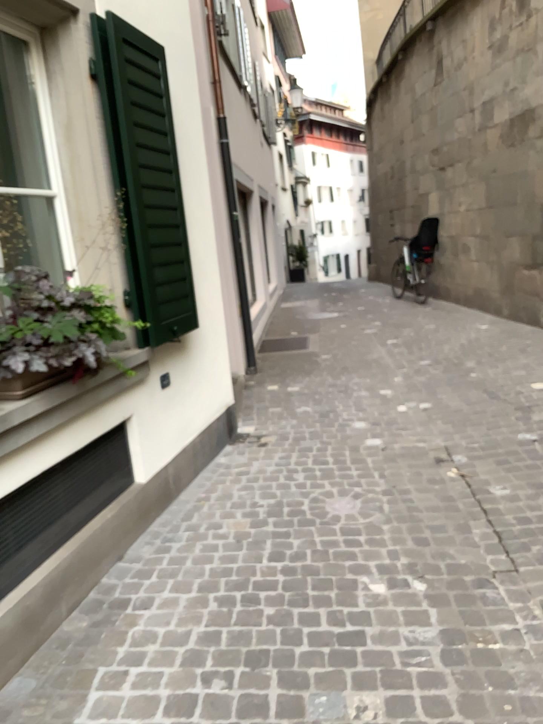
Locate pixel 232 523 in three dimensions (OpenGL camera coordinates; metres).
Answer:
(-0.20, -0.82, -3.05)

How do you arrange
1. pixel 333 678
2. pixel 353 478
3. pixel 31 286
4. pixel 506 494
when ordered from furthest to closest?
pixel 353 478 > pixel 506 494 > pixel 31 286 > pixel 333 678

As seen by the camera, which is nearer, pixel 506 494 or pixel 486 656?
pixel 486 656

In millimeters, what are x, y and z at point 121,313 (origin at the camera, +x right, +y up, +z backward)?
(-702, 214, -2838)

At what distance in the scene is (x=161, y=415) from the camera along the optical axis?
3.31 metres

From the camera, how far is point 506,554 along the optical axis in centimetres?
267

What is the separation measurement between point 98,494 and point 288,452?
4.83ft

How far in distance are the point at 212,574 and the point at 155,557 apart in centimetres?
31

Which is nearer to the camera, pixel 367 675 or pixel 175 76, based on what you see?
pixel 367 675

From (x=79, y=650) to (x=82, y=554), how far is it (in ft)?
1.41

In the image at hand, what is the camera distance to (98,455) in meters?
2.76

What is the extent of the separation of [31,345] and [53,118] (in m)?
1.19

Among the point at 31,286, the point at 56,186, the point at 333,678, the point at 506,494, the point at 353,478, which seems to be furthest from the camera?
the point at 353,478

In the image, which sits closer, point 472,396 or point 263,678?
point 263,678

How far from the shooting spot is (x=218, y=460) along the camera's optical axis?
389cm

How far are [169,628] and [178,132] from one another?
2.77m

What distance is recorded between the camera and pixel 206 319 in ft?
13.1

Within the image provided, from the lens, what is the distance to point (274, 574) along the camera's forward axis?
102 inches

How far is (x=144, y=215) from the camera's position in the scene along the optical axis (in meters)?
2.97

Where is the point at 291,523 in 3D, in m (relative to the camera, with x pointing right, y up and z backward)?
(0.09, -0.81, -3.02)

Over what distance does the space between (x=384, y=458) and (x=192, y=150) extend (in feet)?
7.49

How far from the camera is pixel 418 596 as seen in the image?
7.86 ft

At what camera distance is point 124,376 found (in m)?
2.83
